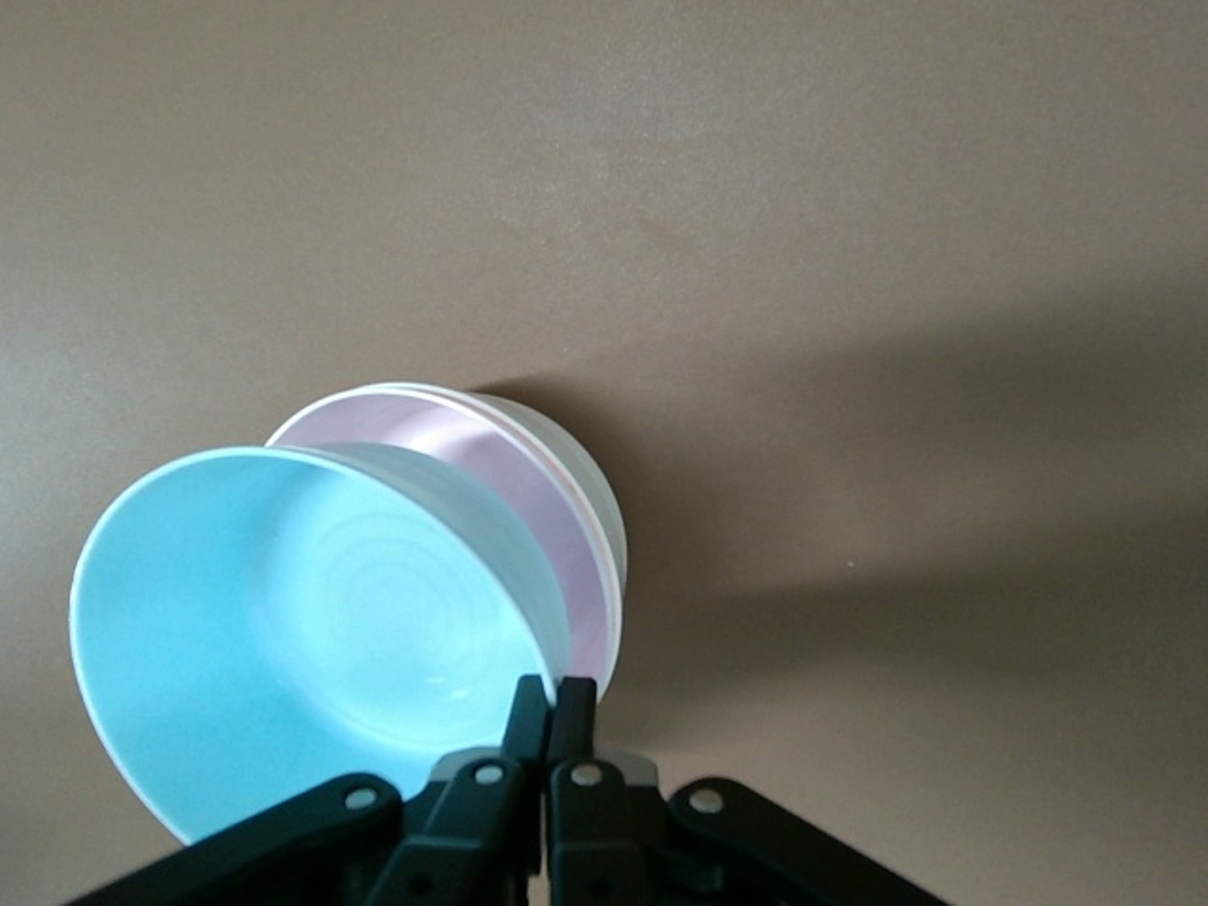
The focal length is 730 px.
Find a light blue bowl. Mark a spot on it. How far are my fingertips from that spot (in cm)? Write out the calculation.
Where the fingertips would meet: pixel (560, 721), depth: about 16.4 cm
Light blue bowl: pixel (295, 614), depth: about 19.9 cm
Ahead = object depth - fingertip depth = 19.9 - 16.4 = 3.5 cm
Right of the fingertips: about -7.5 cm
Down from the fingertips: about -1.6 cm
Straight-line distance = sqrt(ahead^2 + right^2 + down^2) = sqrt(3.5^2 + (-7.5)^2 + (-1.6)^2) = 8.4 cm
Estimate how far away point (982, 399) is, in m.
0.195
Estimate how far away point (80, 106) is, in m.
0.261
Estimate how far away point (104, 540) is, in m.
0.159
